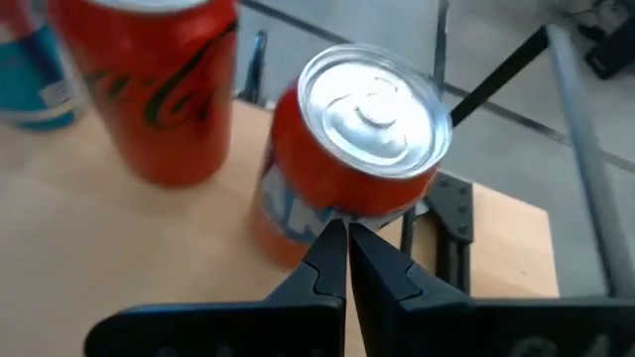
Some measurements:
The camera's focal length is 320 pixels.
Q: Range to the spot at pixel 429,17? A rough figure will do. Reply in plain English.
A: The distance between the lens and the spot at pixel 429,17 is 2048 millimeters.
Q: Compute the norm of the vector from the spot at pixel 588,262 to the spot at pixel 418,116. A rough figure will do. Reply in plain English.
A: The actual distance between the spot at pixel 588,262 and the spot at pixel 418,116 is close to 1902 millimeters.
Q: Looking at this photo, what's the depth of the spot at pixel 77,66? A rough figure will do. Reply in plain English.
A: The depth of the spot at pixel 77,66 is 115 millimeters.
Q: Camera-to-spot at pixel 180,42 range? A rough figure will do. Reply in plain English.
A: The spot at pixel 180,42 has a depth from the camera of 108 millimeters.
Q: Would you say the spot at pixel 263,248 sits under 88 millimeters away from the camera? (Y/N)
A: N
